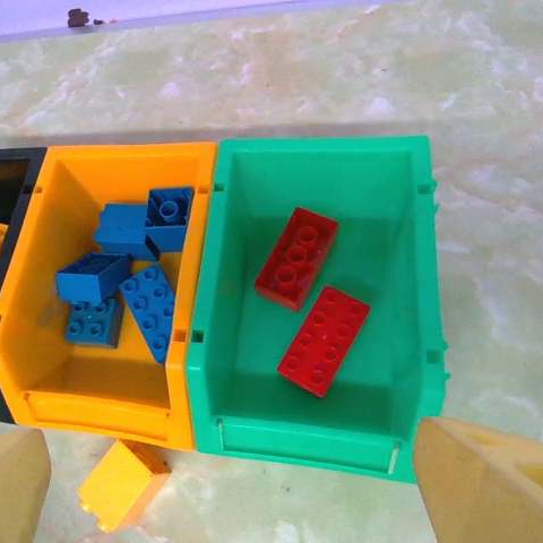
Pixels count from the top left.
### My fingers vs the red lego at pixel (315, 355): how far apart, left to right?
5.4 cm to the right

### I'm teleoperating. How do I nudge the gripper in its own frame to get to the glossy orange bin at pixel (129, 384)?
6.5 cm to the left, then 12.5 cm down, then 17.4 cm forward

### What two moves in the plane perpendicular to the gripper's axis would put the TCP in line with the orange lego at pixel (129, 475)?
5.5 cm to the left, then 14.2 cm down

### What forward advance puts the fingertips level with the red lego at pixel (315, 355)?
15.1 cm

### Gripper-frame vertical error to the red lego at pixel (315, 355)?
8.5 cm down

